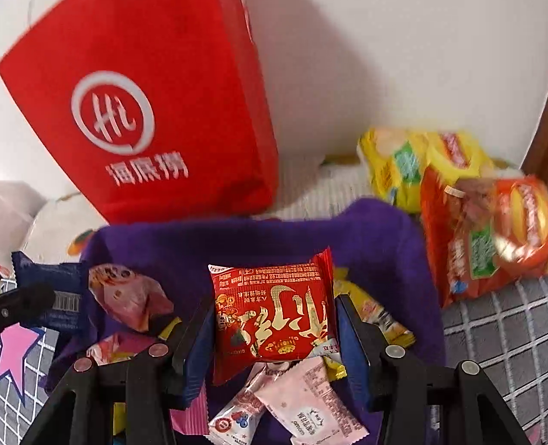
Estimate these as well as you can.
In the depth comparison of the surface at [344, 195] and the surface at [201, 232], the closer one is the surface at [201, 232].
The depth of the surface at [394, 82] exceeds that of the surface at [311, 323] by 16 cm.
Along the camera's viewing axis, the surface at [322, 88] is 28 cm out.
